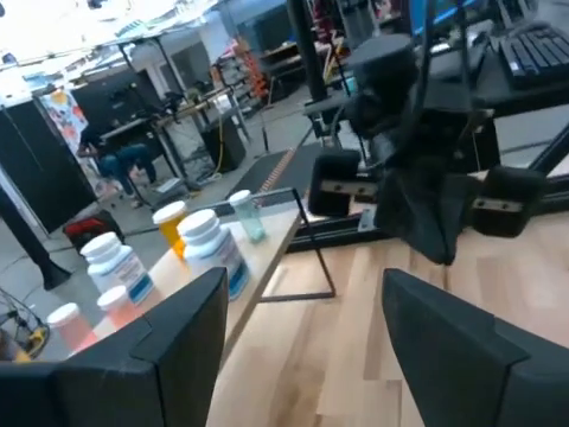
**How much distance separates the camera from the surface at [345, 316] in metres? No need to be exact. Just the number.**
0.5

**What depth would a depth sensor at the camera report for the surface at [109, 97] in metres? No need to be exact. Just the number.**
3.9

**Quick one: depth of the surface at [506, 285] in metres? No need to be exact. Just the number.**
0.5

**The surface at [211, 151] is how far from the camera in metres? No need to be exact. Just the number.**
4.2

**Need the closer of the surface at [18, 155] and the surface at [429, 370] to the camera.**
surface at [429, 370]

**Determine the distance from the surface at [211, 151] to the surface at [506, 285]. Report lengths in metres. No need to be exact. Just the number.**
4.0

